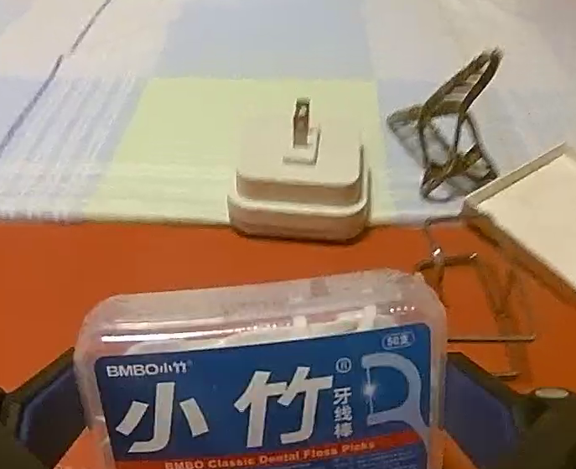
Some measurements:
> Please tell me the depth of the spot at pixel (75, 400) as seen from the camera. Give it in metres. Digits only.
0.120
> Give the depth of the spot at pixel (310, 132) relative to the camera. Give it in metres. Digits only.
0.295
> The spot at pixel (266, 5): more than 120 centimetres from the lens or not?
No
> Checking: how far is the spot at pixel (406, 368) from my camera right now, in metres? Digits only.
0.126
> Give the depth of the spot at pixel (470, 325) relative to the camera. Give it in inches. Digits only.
9.8
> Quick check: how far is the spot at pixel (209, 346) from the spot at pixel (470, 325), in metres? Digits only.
0.157
